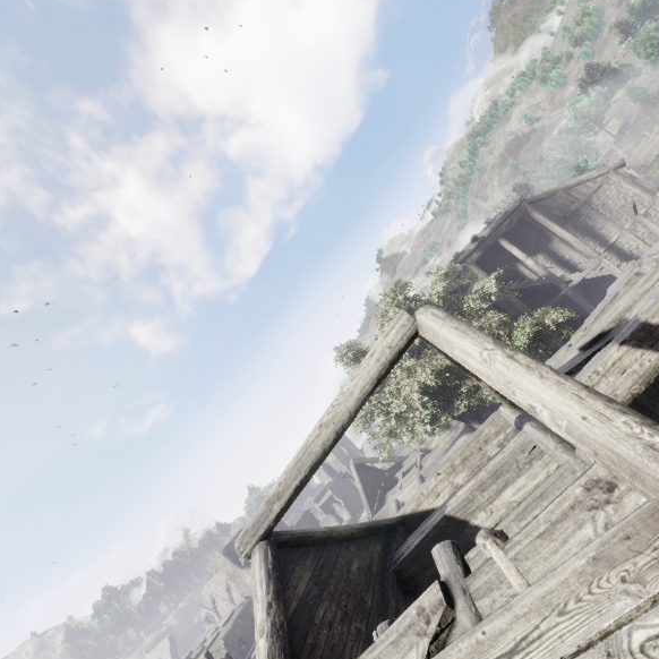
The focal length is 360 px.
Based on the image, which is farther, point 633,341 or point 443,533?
point 443,533

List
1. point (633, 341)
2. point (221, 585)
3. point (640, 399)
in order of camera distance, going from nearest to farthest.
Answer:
1. point (633, 341)
2. point (640, 399)
3. point (221, 585)

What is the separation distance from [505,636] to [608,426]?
5.51 feet

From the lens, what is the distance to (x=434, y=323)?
4.92 metres

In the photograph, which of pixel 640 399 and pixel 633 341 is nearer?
pixel 633 341

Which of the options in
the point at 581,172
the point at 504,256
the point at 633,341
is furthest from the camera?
the point at 581,172

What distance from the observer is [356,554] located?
759 centimetres

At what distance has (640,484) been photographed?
238cm

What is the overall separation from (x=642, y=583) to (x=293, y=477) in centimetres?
455

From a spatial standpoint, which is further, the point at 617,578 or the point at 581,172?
the point at 581,172

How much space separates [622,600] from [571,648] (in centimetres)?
44

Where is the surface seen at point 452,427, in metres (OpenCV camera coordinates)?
(9.79, 7.82, 28.91)

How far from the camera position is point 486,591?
118 inches

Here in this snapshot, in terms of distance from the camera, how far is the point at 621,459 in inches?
98.2

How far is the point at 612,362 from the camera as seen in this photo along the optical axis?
6.72 metres

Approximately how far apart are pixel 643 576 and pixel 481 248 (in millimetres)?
22246

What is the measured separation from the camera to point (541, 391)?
10.4ft

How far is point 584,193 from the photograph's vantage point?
22.8 metres

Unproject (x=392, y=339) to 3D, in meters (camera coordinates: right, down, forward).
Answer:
(0.94, 0.15, 5.42)

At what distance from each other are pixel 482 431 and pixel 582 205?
66.8 feet

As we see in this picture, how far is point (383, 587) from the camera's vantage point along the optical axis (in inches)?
284

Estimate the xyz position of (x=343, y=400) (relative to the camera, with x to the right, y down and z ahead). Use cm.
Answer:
(23, 112, 569)

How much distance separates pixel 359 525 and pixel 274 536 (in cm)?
265
